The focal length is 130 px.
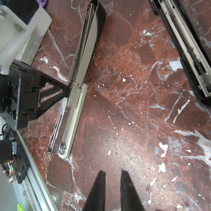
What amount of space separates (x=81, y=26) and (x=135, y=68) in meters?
0.170

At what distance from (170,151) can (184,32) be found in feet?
0.422

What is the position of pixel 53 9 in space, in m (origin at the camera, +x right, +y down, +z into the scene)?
(-0.143, -0.249, 0.361)

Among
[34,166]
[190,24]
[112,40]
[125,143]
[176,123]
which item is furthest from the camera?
[34,166]

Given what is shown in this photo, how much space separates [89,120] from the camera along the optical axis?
0.808 feet

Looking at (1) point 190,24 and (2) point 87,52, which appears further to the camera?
(2) point 87,52

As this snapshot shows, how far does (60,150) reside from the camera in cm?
28.9

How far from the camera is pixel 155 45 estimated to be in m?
0.179

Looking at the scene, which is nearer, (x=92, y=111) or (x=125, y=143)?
(x=125, y=143)

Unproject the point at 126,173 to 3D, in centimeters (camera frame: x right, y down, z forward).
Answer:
(1.5, 4.4, 9.0)

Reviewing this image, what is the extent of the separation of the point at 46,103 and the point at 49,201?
23.2 centimetres

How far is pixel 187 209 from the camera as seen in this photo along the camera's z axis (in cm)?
14.3

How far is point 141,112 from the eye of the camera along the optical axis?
0.606ft

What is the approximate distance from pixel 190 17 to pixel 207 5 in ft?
0.059

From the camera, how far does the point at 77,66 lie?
23.6 centimetres

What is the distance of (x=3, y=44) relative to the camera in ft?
0.503

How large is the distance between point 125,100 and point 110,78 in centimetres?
4.8

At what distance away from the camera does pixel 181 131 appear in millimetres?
152

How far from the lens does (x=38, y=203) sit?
326 millimetres

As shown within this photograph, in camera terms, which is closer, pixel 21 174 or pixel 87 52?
pixel 87 52

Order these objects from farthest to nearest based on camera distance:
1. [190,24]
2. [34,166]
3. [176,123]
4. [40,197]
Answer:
[34,166]
[40,197]
[176,123]
[190,24]

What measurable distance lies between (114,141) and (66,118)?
124 mm

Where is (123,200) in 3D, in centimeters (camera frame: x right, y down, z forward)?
(1.0, 4.7, 7.0)
